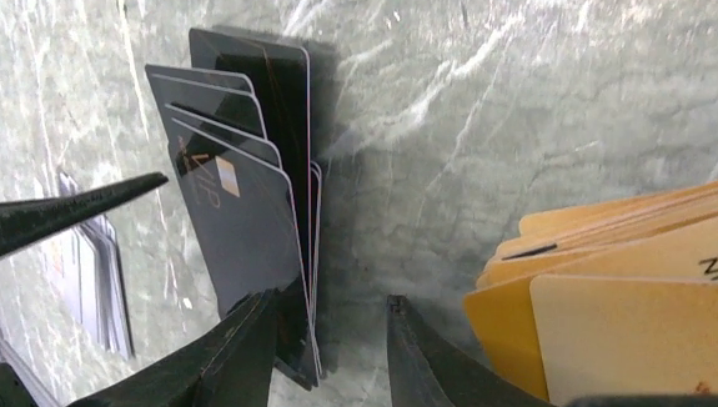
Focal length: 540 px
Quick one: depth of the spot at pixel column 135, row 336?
Roughly 313 mm
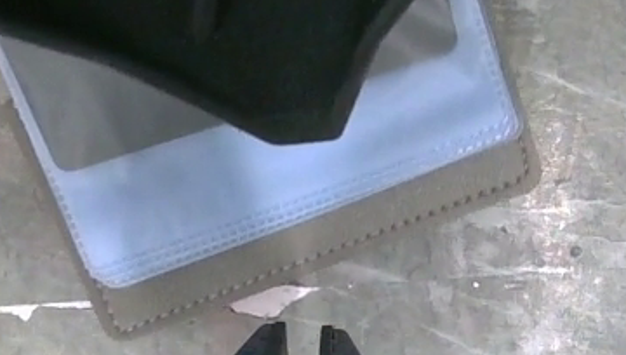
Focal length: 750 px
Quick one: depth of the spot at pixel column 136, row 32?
Roughly 90 mm
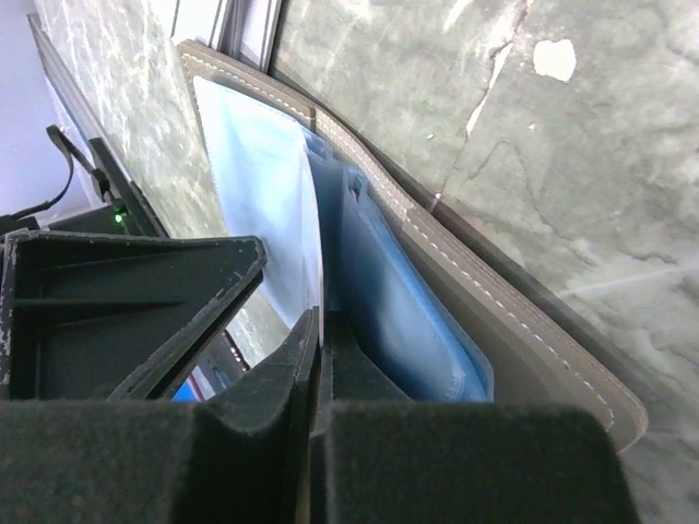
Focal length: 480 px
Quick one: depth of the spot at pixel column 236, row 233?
Roughly 184 mm
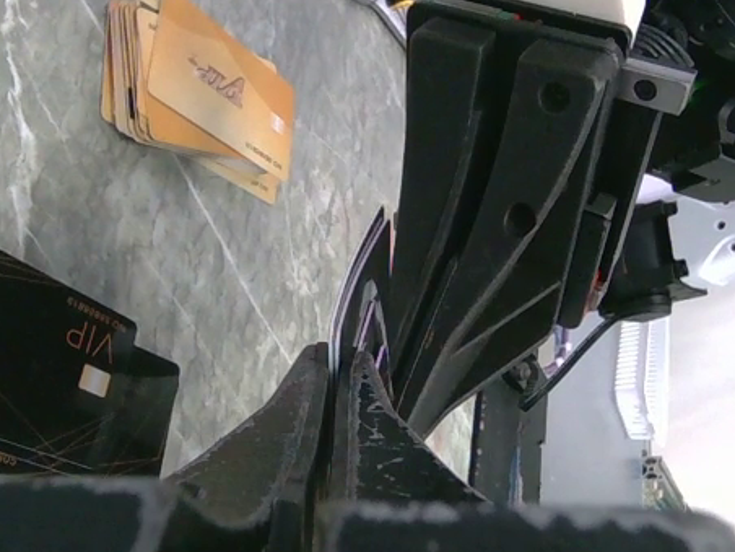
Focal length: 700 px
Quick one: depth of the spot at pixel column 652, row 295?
Roughly 533 mm
